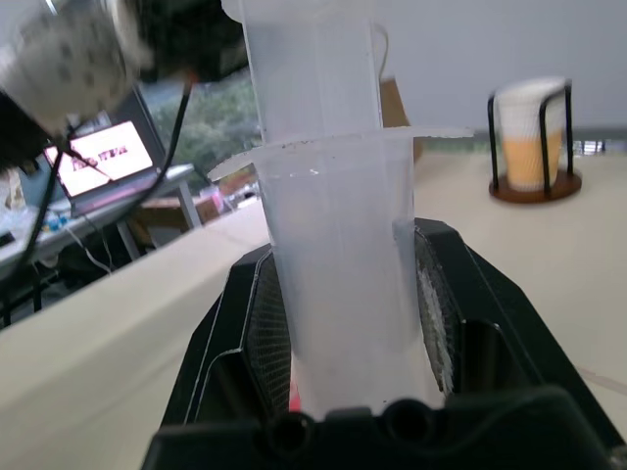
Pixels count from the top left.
The spot at pixel (267, 103) vs the spot at pixel (202, 64): is the first one farther from the camera?
no
Estimate how far from the lens the syringe at (329, 197) is. In mm, please.
Estimated at 81mm.
Kindly provide the distance between the syringe at (329, 197) and the spot at pixel (391, 351). In mm, please.
It comes to 39mm.
the spot at pixel (342, 78) further from lens than the spot at pixel (124, 276)
no
Which one is closer up, the spot at pixel (539, 418) or the spot at pixel (297, 90)?
That's the spot at pixel (539, 418).
Work out how far the spot at pixel (391, 351) is from the camera's viewpoint. In mm, please.
The camera is 90mm from the spot at pixel (391, 351).
Say how far the spot at pixel (267, 103) is from the spot at pixel (202, 64). In mm, please.
approx 122mm
What is the true 3D distance from the spot at pixel (124, 276) to the spot at pixel (539, 418) (mm)?
Estimated: 579mm.
